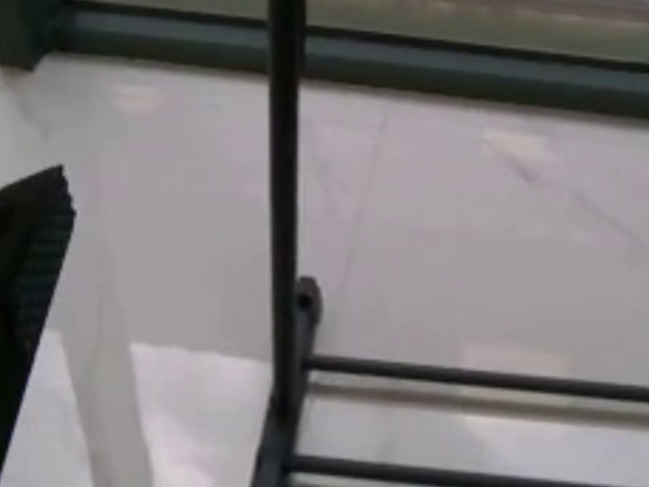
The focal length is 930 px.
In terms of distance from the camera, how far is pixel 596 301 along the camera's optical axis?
1.17 meters

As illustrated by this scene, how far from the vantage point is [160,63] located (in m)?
1.55

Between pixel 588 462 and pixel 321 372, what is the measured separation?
307mm

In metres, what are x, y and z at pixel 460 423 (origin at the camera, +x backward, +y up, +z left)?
(-1.023, -0.199, -0.149)

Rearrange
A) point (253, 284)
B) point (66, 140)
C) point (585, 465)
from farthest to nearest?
1. point (66, 140)
2. point (253, 284)
3. point (585, 465)

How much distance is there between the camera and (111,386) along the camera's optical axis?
103.9 centimetres

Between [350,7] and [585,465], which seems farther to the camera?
[350,7]

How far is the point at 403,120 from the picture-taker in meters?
1.45

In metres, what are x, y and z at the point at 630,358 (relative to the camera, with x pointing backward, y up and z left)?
(-1.098, -0.138, -0.362)

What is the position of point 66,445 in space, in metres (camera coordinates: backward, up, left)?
(-0.979, -0.212, 0.269)

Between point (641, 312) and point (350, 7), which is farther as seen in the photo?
point (350, 7)

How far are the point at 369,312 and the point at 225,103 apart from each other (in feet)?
1.64

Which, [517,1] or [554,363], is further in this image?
[517,1]

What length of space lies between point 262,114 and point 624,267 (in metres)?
0.58

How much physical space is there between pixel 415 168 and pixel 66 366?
578 mm

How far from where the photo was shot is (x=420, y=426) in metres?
1.02

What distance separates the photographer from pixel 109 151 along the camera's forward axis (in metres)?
1.36

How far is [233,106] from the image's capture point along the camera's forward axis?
1.47 metres

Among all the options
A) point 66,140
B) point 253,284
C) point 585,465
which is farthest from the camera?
point 66,140

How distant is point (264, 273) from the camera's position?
1182mm

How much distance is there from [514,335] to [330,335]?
22.2 cm

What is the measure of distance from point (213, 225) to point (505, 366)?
43.1 centimetres

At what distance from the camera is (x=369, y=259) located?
1.21 meters
